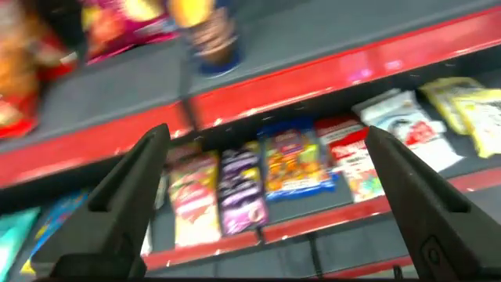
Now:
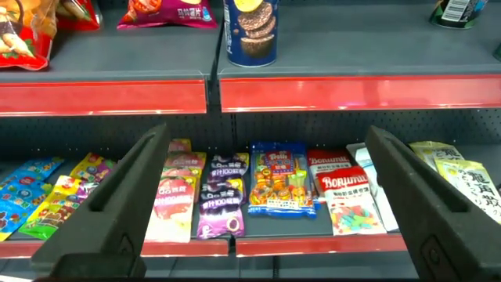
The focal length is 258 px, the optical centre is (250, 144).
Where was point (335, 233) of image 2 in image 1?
[357, 200]
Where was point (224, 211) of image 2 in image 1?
[244, 203]
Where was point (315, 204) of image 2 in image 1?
[331, 175]
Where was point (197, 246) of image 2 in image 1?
[227, 242]
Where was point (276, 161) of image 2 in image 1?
[284, 142]
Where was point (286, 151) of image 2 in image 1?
[293, 129]
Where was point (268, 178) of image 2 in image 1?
[280, 162]
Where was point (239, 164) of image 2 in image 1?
[248, 154]
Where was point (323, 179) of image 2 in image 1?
[334, 149]
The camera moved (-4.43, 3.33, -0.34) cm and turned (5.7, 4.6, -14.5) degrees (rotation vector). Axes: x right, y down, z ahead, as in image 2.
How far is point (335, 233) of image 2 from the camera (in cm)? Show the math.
Match in image 1: (357, 200)
Lens distortion: small
Without the rotation = (357, 200) rotated by (-5.7, -4.6, 14.5) degrees = (316, 248)
Disparity in x = 316 − 335 = -19 px
Pixels from centre = 316 − 250 = 66 px
Depth = (focal length × move right − pixels from centre × move ahead) ÷ disparity = (258 × (-4.43) − 66 × (-0.34)) ÷ (-19) = (-1142.94 − (-22.44)) ÷ (-19) = -1120.5 ÷ (-19) = 59.0 cm
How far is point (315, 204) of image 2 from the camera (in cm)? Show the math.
Match in image 1: (331, 175)
Lens distortion: small
Without the rotation = (331, 175) rotated by (-5.7, -4.6, 14.5) degrees = (297, 217)
Disparity in x = 297 − 315 = -18 px
Pixels from centre = 297 − 250 = 47 px
Depth = (focal length × move right − pixels from centre × move ahead) ÷ disparity = (258 × (-4.43) − 47 × (-0.34)) ÷ (-18) = (-1142.94 − (-15.98)) ÷ (-18) = -1126.96 ÷ (-18) = 62.6 cm
